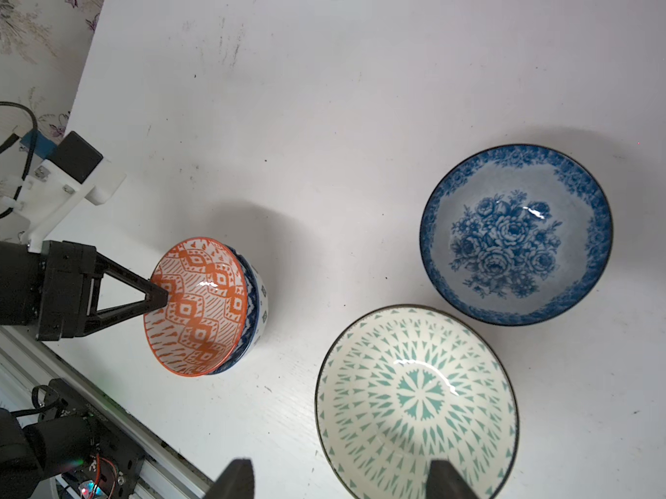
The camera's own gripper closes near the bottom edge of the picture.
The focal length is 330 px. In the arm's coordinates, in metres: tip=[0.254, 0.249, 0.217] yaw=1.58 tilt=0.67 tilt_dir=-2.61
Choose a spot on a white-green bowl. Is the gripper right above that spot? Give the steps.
White-green bowl: at (416, 399)
Spot straight below the gripper: (411, 388)
Gap right in the picture ≈ 0.003 m
Gap up in the picture ≈ -0.007 m
Picture right, in the arm's axes = (cos(yaw), sin(yaw)) = (cos(1.58), sin(1.58)) = (-0.009, 1.000)
Picture up, in the arm's axes = (-sin(yaw), cos(yaw)) = (-1.000, -0.009)
Move = gap right * picture right + gap up * picture up = 0.003 * (-0.009, 1.000) + (-0.007) * (-1.000, -0.009) = (0.007, 0.003) m
Target = tip + move = (0.254, 0.249) + (0.007, 0.003) = (0.261, 0.252) m
Length of the move = sqrt(0.007^2 + 0.003^2) = 0.008 m
Lined up (within 0.02 m)? 0.008 < 0.02, so yes
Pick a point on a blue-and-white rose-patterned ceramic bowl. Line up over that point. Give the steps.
Blue-and-white rose-patterned ceramic bowl: at (517, 224)
Spot straight below the gripper: (411, 388)
Gap right in the picture ≈ 0.079 m
Gap up in the picture ≈ 0.117 m
Picture right, in the arm's axes = (cos(yaw), sin(yaw)) = (cos(1.58), sin(1.58)) = (-0.009, 1.000)
Picture up, in the arm's axes = (-sin(yaw), cos(yaw)) = (-1.000, -0.009)
Move = gap right * picture right + gap up * picture up = 0.079 * (-0.009, 1.000) + 0.117 * (-1.000, -0.009) = (-0.118, 0.078) m
Target = tip + move = (0.254, 0.249) + (-0.118, 0.078) = (0.136, 0.327) m
Length of the move = sqrt((-0.118)^2 + 0.078^2) = 0.141 m
Already lined up (within 0.02 m)? 0.141 >= 0.02, so no
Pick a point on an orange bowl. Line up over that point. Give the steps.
Orange bowl: at (191, 330)
Spot straight below the gripper: (411, 388)
Gap right in the picture ≈ -0.222 m
Gap up in the picture ≈ 0.036 m
Picture right, in the arm's axes = (cos(yaw), sin(yaw)) = (cos(1.58), sin(1.58)) = (-0.009, 1.000)
Picture up, in the arm's axes = (-sin(yaw), cos(yaw)) = (-1.000, -0.009)
Move = gap right * picture right + gap up * picture up = -0.222 * (-0.009, 1.000) + 0.036 * (-1.000, -0.009) = (-0.034, -0.222) m
Target = tip + move = (0.254, 0.249) + (-0.034, -0.222) = (0.220, 0.027) m
Length of the move = sqrt((-0.034)^2 + (-0.222)^2) = 0.225 m
Already lined up (within 0.02 m)? 0.225 >= 0.02, so no
